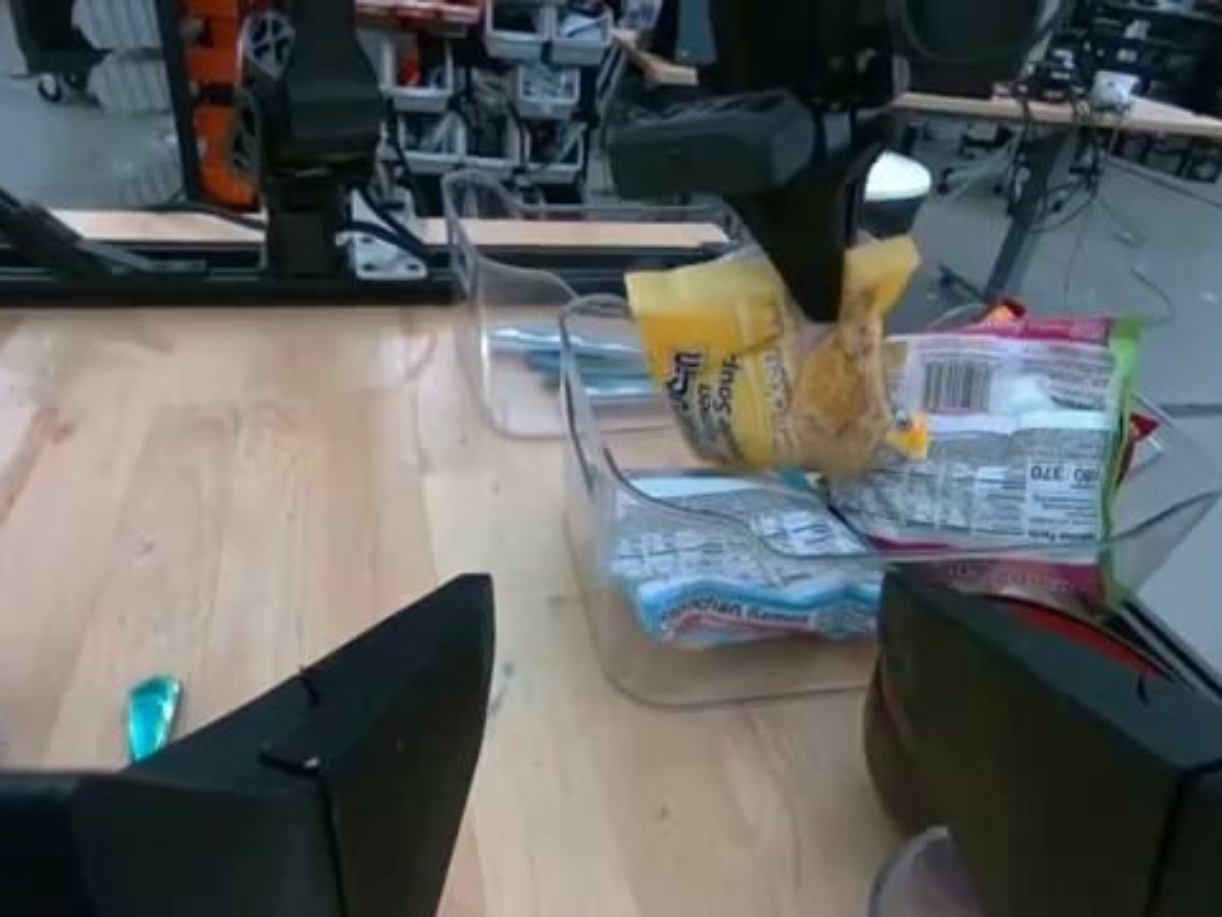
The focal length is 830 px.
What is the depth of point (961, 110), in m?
2.15
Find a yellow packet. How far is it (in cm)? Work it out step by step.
Pixel: (767, 378)
Edge pixels: (772, 269), (789, 467)
Apparent span = √((789 − 772)² + (467 − 269)²) = 199 px
Physical span ≈ 8.5 cm
Depth = focal length × physical span ÷ apparent span = 830 × 8.5 ÷ 199 = 35.5 cm
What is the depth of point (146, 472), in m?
0.41
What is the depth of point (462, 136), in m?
2.07
